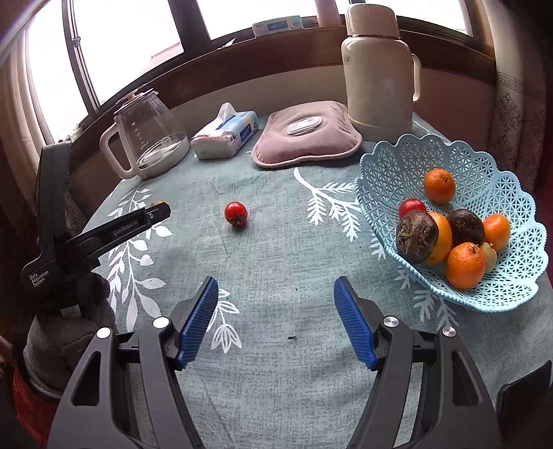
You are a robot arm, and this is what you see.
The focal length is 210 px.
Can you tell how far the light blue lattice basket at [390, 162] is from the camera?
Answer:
about 8.0in
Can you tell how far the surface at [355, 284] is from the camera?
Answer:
about 6.3in
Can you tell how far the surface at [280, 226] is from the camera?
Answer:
about 8.8in
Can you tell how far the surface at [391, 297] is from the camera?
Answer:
about 5.6in
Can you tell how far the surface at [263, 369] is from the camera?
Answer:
about 5.1in
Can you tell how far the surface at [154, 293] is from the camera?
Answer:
about 7.9in
